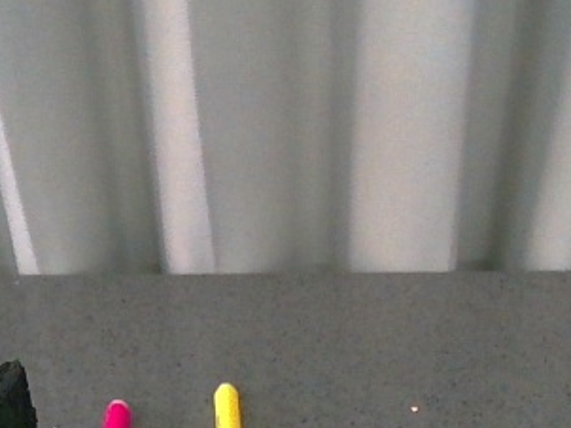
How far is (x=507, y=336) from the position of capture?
57.6 cm

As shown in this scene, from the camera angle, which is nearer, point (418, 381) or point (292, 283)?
point (418, 381)

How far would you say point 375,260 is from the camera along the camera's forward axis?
67.4 centimetres

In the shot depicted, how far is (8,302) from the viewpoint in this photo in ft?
2.025

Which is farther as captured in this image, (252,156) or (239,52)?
(252,156)

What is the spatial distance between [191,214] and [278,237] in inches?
3.44

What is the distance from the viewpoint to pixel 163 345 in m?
0.568

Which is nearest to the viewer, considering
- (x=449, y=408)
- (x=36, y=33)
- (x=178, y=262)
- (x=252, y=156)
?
(x=449, y=408)

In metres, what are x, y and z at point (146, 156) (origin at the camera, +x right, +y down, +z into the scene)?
(-0.118, -0.049, 0.637)

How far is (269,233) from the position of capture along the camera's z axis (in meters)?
0.664

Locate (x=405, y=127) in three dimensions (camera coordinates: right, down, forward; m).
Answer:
(0.094, -0.067, 0.595)

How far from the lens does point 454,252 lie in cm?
66.9

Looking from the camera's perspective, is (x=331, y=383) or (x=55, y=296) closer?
(x=331, y=383)

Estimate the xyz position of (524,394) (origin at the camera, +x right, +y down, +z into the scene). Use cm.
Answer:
(16.4, 12.4, 51.9)

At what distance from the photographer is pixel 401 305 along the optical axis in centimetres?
60.9

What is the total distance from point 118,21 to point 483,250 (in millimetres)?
381

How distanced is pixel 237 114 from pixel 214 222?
96mm

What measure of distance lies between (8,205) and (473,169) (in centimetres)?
39.3

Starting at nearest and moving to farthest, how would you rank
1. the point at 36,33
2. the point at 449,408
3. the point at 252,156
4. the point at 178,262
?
the point at 449,408 < the point at 36,33 < the point at 252,156 < the point at 178,262

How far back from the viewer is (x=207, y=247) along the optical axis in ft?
2.112

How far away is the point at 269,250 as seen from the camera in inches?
26.54

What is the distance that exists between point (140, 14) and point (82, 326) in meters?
0.244

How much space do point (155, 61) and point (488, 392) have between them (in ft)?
1.103
